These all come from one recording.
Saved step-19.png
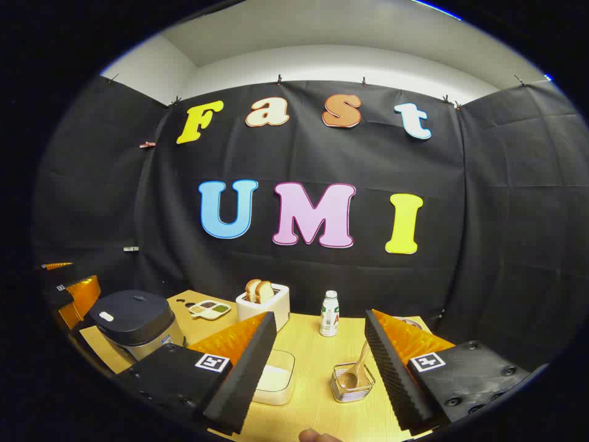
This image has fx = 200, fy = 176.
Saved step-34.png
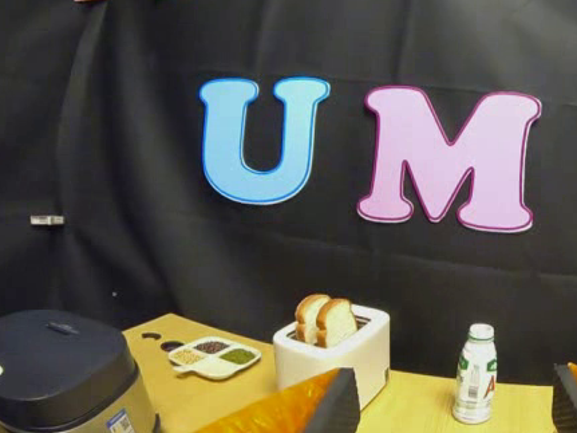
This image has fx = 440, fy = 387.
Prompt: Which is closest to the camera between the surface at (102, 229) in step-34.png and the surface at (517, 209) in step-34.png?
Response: The surface at (517, 209) in step-34.png

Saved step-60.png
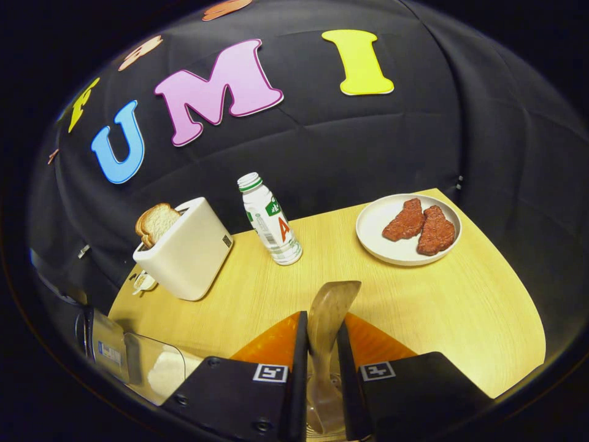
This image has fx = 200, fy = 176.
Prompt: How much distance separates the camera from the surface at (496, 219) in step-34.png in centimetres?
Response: Around 77.7 centimeters

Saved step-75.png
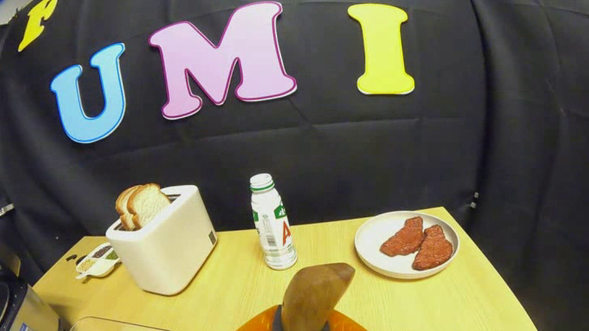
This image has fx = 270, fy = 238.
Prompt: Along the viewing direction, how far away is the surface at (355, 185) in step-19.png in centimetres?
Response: Around 85.5 centimeters

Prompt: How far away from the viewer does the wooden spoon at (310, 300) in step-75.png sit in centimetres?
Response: Around 10.2 centimeters

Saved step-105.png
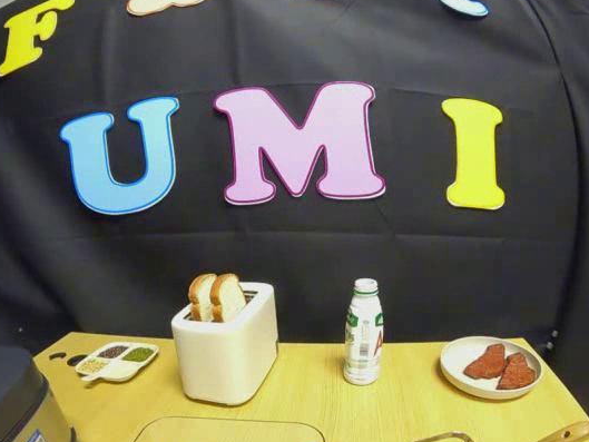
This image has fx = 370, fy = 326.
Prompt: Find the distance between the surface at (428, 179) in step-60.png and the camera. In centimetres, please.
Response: Around 53.7 centimeters

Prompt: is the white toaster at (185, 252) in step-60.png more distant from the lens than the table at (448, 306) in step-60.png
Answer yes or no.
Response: Yes

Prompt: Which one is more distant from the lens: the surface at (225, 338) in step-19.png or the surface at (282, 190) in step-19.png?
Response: The surface at (282, 190) in step-19.png

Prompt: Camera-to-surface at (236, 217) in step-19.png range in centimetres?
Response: Around 90.7 centimeters

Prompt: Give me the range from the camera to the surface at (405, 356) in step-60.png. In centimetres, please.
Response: Around 6.0 centimeters

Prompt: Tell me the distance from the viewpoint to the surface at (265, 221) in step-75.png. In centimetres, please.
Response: Around 42.9 centimeters

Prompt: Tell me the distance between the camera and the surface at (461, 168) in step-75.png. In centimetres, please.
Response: Around 70.1 centimeters

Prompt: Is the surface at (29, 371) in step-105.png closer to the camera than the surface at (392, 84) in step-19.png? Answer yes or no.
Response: Yes

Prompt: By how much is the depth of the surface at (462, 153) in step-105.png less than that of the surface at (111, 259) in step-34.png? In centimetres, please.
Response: 32.6 centimeters

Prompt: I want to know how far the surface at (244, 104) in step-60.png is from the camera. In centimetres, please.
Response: Around 43.4 centimeters

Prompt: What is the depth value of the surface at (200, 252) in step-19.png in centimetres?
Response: Around 91.8 centimeters

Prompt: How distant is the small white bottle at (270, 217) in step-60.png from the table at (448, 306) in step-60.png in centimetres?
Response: Around 31.5 centimeters

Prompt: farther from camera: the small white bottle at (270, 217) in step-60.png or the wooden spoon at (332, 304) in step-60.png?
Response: The small white bottle

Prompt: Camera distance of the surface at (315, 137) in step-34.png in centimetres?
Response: Around 91.0 centimeters

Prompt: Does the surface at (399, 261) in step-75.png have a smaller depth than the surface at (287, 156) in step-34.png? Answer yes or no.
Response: Yes

